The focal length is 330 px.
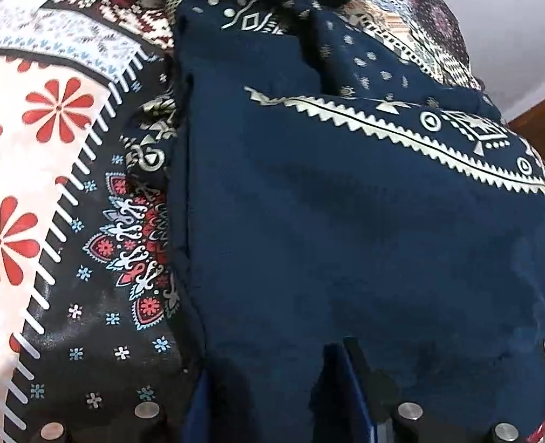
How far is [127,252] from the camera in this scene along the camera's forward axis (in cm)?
15.3

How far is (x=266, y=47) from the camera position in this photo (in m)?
0.222

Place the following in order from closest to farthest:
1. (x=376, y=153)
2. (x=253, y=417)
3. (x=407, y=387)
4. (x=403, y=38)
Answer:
(x=253, y=417) → (x=407, y=387) → (x=376, y=153) → (x=403, y=38)

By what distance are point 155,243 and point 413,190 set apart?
0.130 meters

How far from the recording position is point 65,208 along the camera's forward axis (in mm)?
142

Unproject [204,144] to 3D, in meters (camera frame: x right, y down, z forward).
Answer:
(-0.030, -0.034, 0.142)

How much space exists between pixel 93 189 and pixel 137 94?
0.072 meters

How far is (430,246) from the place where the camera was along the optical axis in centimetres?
14.9

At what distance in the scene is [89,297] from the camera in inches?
5.26

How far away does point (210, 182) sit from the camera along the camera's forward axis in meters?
0.135

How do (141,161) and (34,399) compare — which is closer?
(34,399)

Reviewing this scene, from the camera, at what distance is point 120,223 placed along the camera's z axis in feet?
0.517

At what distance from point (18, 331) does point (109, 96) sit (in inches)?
5.51

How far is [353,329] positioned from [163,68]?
0.203 m

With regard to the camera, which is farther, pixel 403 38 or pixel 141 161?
pixel 403 38

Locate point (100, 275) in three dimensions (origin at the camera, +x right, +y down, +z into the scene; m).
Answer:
(-0.082, 0.024, 0.141)

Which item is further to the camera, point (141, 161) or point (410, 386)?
point (141, 161)

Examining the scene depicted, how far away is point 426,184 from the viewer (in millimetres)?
153

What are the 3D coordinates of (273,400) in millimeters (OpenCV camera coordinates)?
(0, 61, 103)

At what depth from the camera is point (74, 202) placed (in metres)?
0.147

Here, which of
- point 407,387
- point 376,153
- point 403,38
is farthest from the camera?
point 403,38

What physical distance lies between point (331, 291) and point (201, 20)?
0.211 meters

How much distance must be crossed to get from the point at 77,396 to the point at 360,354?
4.64 inches
